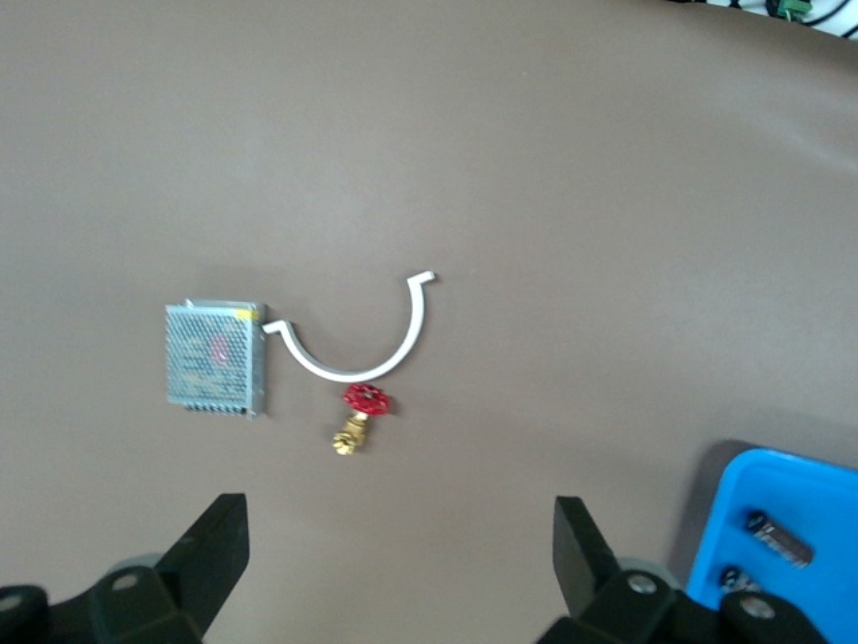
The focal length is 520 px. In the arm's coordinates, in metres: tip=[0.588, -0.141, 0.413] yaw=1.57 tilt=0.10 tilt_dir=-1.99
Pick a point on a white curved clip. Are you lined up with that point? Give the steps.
White curved clip: at (282, 328)
Going straight down, the gripper lands at: (460, 365)
Gap right in the image ≈ -0.198 m
Gap up in the image ≈ 0.046 m
Image right, in the arm's axes = (cos(yaw), sin(yaw)) = (cos(1.57), sin(1.57)) = (0.001, 1.000)
Image up, in the arm's axes = (-sin(yaw), cos(yaw)) = (-1.000, 0.001)
Move = gap right × image right + gap up × image up = -0.198 × (0.001, 1.000) + 0.046 × (-1.000, 0.001) = (-0.046, -0.198) m
Goal = tip + move = (0.588, -0.141) + (-0.046, -0.198) = (0.542, -0.339) m
Length of the move = √((-0.046)² + (-0.198)²) = 0.203 m
Lined up (within 0.02 m)? 0.203 ≥ 0.02, so no
